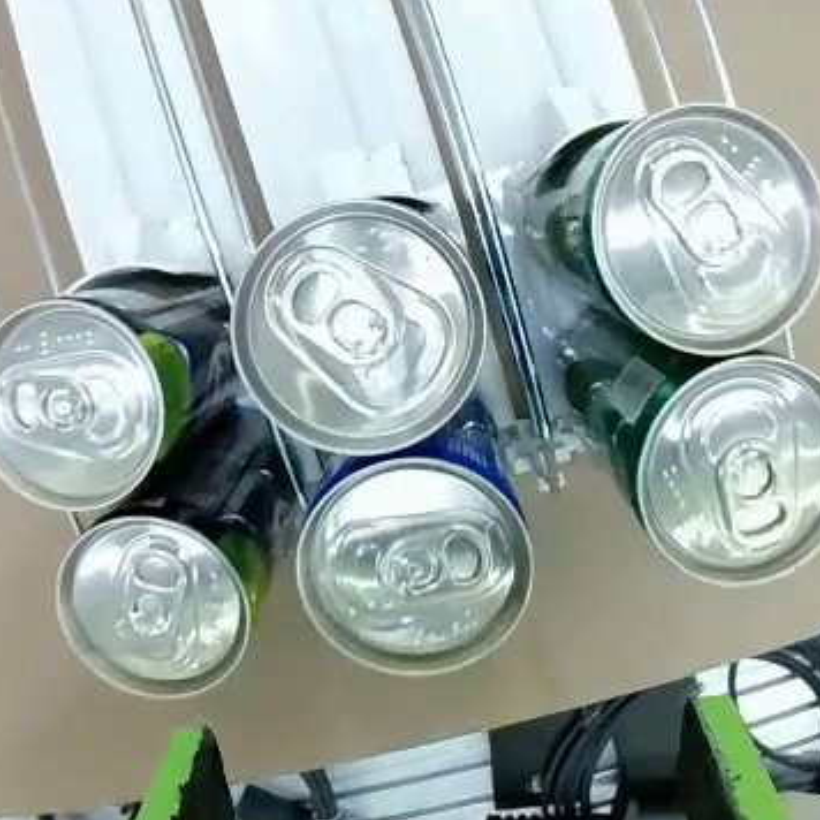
Can I get the width of the can tops in m?
0.05

How far from the camera would you say the can tops is in m?
0.16

